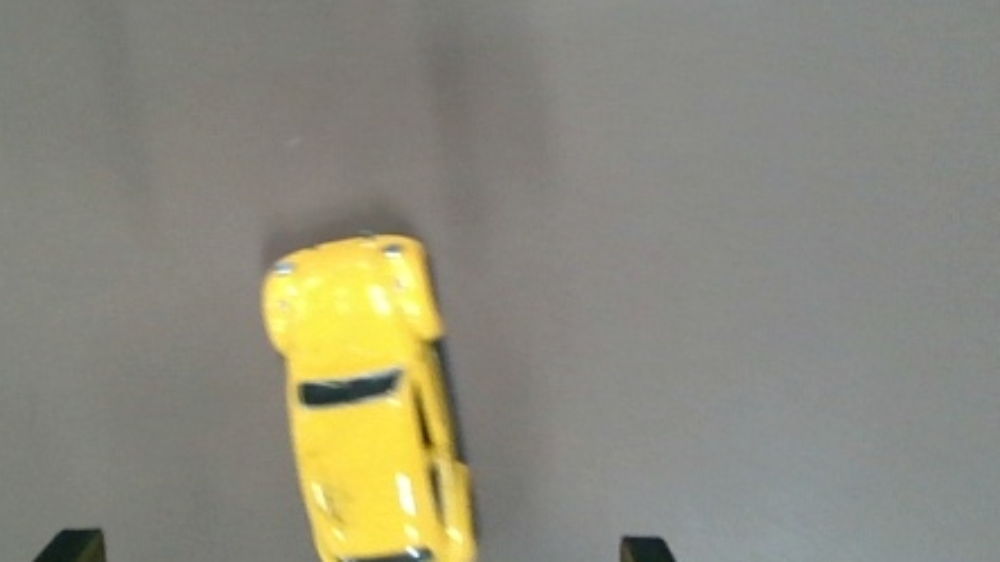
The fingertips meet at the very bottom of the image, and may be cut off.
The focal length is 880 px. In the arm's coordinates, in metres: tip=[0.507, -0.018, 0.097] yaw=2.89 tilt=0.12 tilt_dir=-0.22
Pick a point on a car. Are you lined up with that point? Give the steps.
Car: at (348, 305)
Going straight down, the gripper lands at: (412, 438)
Offset right in the image ≈ -0.018 m
Offset up in the image ≈ 0.033 m
Image right, in the arm's axes = (cos(yaw), sin(yaw)) = (cos(2.89), sin(2.89)) = (-0.969, 0.249)
Image up, in the arm's axes = (-sin(yaw), cos(yaw)) = (-0.249, -0.969)
Move = offset right × image right + offset up × image up = -0.018 × (-0.969, 0.249) + 0.033 × (-0.249, -0.969) = (0.009, -0.036) m
Target = tip + move = (0.507, -0.018) + (0.009, -0.036) = (0.516, -0.054) m
Length of the move = √(0.009² + (-0.036)²) = 0.037 m
Lined up (within 0.02 m)? 0.037 ≥ 0.02, so no
